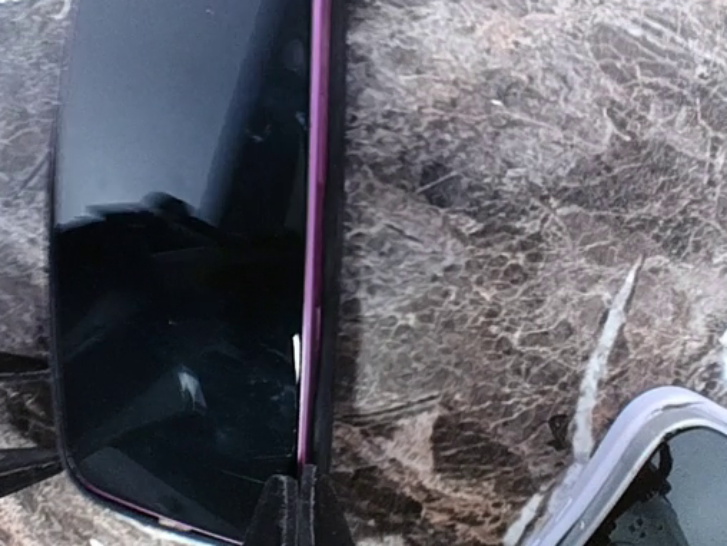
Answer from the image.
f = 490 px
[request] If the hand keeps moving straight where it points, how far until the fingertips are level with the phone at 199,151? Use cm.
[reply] Still 3.6 centimetres.
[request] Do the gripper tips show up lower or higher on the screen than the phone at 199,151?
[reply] The gripper tips are lower in the picture.
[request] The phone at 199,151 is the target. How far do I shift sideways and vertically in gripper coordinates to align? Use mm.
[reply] Shift 21 millimetres left and 62 millimetres up.
